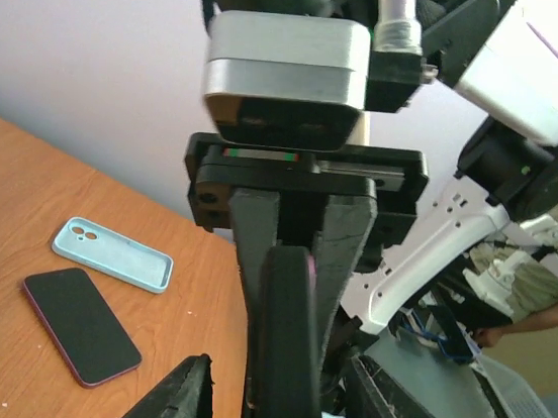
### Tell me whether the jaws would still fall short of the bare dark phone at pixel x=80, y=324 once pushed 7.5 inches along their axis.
Yes

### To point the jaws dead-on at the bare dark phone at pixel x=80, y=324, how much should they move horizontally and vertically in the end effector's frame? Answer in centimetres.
21.0 left, 18.8 down

